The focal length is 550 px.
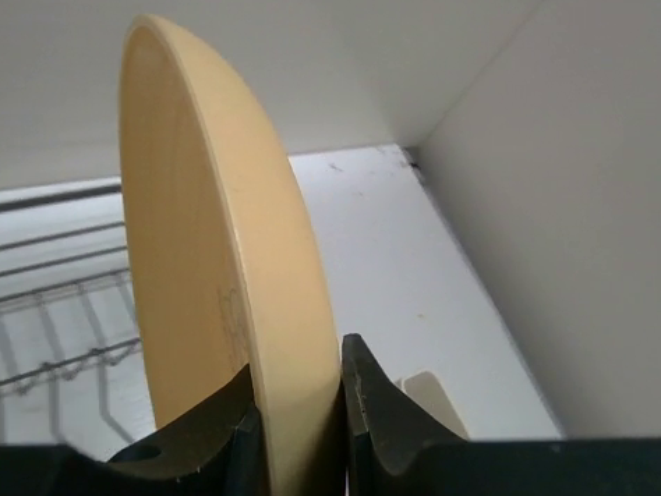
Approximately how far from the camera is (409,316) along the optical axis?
57.9cm

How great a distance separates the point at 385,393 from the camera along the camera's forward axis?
98mm

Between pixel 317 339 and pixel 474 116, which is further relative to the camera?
pixel 474 116

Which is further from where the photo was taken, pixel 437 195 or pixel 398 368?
pixel 437 195

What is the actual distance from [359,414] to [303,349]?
15mm

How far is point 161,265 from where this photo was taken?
25.0 centimetres

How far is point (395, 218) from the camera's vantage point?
2.115 ft

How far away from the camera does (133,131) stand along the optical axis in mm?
224

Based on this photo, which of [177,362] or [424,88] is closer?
[177,362]

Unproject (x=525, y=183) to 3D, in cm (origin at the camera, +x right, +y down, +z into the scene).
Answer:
(22.0, -7.3, 62.5)

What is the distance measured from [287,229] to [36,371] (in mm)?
389

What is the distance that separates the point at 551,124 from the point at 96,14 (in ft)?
1.46

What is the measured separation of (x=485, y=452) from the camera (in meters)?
0.03

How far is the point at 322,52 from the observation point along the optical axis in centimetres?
50.4

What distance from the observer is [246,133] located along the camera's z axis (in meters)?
0.11

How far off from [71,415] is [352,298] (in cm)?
27.5

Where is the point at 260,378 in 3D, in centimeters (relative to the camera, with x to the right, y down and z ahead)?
(-1.1, 2.1, 8.8)
